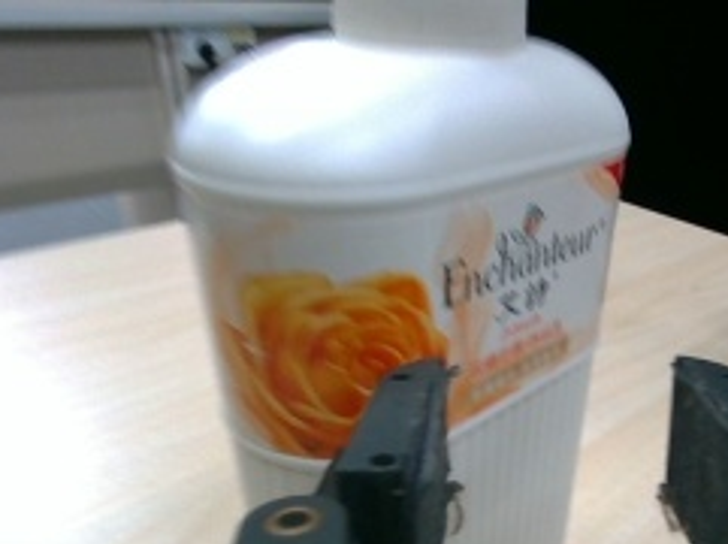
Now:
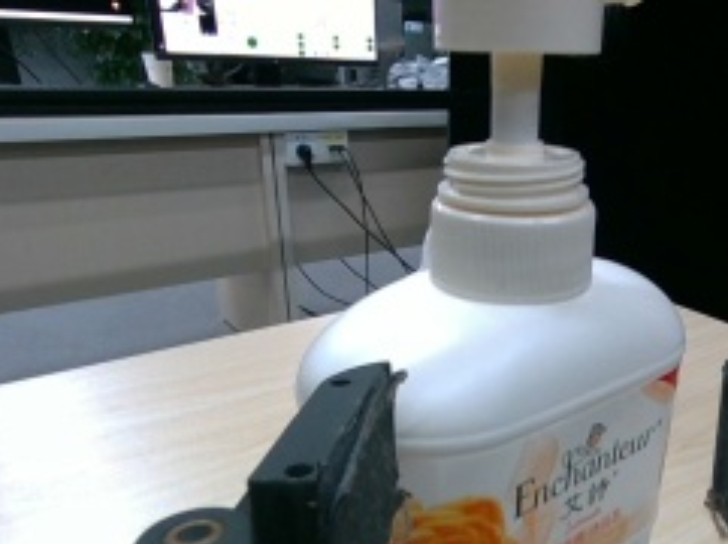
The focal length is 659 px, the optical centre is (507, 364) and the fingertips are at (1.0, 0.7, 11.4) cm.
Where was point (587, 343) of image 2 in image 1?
[522, 103]
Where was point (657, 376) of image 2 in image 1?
[600, 162]
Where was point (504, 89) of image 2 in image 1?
out of view
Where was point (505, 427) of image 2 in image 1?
[428, 184]
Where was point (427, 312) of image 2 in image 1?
[337, 67]
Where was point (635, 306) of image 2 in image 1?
[576, 77]
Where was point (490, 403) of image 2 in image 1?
[410, 154]
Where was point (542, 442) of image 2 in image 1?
[472, 216]
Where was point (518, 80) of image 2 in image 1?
out of view
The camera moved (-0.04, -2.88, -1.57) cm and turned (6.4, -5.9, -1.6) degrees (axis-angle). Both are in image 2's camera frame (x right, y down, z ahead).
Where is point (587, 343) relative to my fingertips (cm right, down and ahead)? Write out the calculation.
Match in image 1: (522, 103)
Lens distortion: small
Corrected for the turn = (522, 103) rotated by (-6.4, 5.9, 1.6) degrees = (595, 185)
Shift in y = 185 - 343 = -158 px
Pixels from centre = 185 - 364 = -179 px
Depth = (focal length * move down - pixels from centre * move ahead) / shift = (659 * (-2.88) - (-179) * (-1.57)) / (-158) = (-1897.92 - 281.03) / (-158) = -2178.95 / (-158) = 13.8 cm
Right of the camera = (x - centre x) * depth / focal length = (587 - 507) * 13.8 / 659 = 1.7 cm
Down from the camera = (y - centre y) * depth / focal length = (343 - 364) * 13.8 / 659 = -0.4 cm
From the fingertips = (right, down, depth) - fingertips = (1.7, -0.4, 13.8) - (1.0, 0.7, 11.4) = (0.7, -1.1, 2.4) cm
Between the fingers? no
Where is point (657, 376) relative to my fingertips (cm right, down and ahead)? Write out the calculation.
Match in image 1: (600, 162)
Lens distortion: small
Corrected for the turn = (600, 162) rotated by (-6.4, 5.9, 1.6) degrees = (672, 241)
Shift in y = 241 - 376 = -135 px
Pixels from centre = 241 - 364 = -123 px
Depth = (focal length * move down - pixels from centre * move ahead) / shift = (659 * (-2.88) - (-123) * (-1.57)) / (-135) = (-1897.92 - 193.11) / (-135) = -2091.03 / (-135) = 15.5 cm
Right of the camera = (x - centre x) * depth / focal length = (657 - 507) * 15.5 / 659 = 3.5 cm
Down from the camera = (y - centre y) * depth / focal length = (376 - 364) * 15.5 / 659 = 0.3 cm
From the fingertips = (right, down, depth) - fingertips = (3.5, 0.3, 15.5) - (1.0, 0.7, 11.4) = (2.5, -0.4, 4.1) cm
Between the fingers? no
